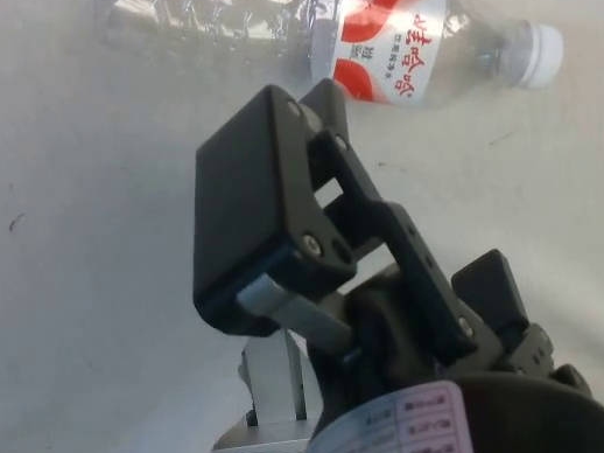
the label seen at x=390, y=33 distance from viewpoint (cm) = 32
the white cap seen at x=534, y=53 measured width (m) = 0.03
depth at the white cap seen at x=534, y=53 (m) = 0.35
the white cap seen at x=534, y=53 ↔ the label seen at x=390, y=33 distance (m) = 0.08
